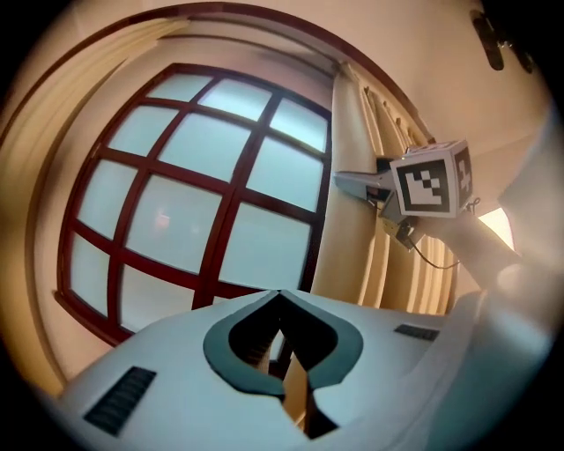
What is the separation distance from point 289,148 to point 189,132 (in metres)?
0.327

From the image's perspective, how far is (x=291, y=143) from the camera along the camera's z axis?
0.412m

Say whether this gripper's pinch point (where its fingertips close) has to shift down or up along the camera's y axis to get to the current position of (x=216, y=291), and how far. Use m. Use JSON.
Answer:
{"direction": "down", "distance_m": 0.117}

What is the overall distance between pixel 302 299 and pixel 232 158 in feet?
1.275

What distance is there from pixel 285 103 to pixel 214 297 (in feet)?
2.381

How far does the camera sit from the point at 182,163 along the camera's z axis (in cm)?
30.1

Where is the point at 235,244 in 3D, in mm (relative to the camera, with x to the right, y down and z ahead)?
(-112, 52, 321)

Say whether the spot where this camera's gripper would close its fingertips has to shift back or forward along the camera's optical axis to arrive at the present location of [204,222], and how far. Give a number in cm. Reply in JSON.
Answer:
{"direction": "forward", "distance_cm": 19.1}

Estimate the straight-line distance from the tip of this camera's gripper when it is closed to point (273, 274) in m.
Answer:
0.248

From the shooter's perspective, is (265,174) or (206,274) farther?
(265,174)

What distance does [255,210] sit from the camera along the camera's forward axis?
1.135ft

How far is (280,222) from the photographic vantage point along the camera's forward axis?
0.363 metres

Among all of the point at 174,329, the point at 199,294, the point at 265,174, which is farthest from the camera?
the point at 265,174

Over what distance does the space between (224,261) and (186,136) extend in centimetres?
38.8

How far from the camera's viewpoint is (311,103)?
0.479m

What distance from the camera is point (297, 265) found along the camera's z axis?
0.365 metres

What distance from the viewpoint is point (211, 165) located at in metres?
0.328

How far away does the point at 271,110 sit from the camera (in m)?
0.411

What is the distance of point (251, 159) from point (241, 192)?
0.356ft

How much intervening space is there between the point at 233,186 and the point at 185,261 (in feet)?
0.748

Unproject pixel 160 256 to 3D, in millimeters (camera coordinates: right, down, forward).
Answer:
(-293, 82, 256)

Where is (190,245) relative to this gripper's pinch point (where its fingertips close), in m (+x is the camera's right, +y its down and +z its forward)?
(-0.225, -0.001, 0.175)

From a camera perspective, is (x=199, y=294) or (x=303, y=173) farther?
(x=303, y=173)

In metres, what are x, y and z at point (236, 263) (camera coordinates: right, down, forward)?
(-0.109, 0.101, 0.316)

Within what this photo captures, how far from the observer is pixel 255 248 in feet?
1.094

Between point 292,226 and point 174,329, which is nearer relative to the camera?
point 174,329

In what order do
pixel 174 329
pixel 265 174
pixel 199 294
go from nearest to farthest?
1. pixel 174 329
2. pixel 199 294
3. pixel 265 174
